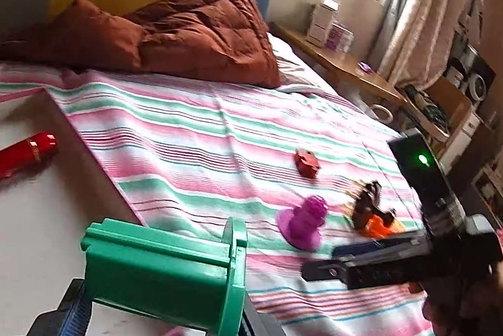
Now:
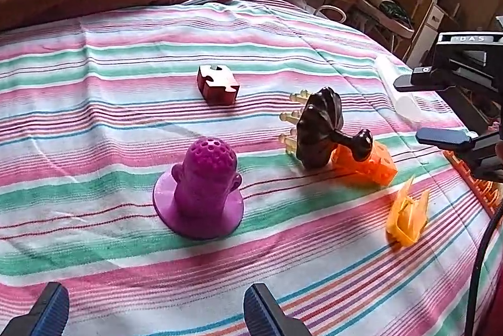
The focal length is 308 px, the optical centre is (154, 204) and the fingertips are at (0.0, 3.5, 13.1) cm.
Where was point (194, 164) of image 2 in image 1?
[308, 207]
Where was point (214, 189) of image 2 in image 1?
[315, 224]
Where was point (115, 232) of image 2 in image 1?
[260, 235]
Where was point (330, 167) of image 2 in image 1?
[367, 230]
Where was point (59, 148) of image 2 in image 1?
[220, 178]
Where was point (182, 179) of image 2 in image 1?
[299, 214]
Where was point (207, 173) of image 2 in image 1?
[315, 214]
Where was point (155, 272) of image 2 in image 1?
[281, 259]
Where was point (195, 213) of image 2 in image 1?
[301, 235]
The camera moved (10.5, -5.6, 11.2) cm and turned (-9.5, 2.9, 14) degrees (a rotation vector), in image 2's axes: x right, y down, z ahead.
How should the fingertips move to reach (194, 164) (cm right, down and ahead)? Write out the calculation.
In image 1: (308, 207)
Lens distortion: too large to triangulate
Depth ≈ 15.8 cm
Right of the camera = (x - centre x) * depth / focal length = (194 - 154) * 15.8 / 308 = 2.1 cm
Down from the camera = (y - centre y) * depth / focal length = (164 - 204) * 15.8 / 308 = -2.1 cm
From the fingertips = (right, down, depth) - fingertips = (2.1, -2.1, 15.8) - (0.0, 3.5, 13.1) = (2.1, -5.6, 2.7) cm
Would closing now pinch that exact spot? no
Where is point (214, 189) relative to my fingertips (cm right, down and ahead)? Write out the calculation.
In image 1: (315, 224)
Lens distortion: too large to triangulate
Depth ≈ 16.0 cm
Right of the camera = (x - centre x) * depth / focal length = (214 - 154) * 16.0 / 308 = 3.1 cm
Down from the camera = (y - centre y) * depth / focal length = (189 - 204) * 16.0 / 308 = -0.8 cm
From the fingertips = (right, down, depth) - fingertips = (3.1, -0.8, 16.0) - (0.0, 3.5, 13.1) = (3.1, -4.3, 2.9) cm
Would closing now pinch that exact spot? no
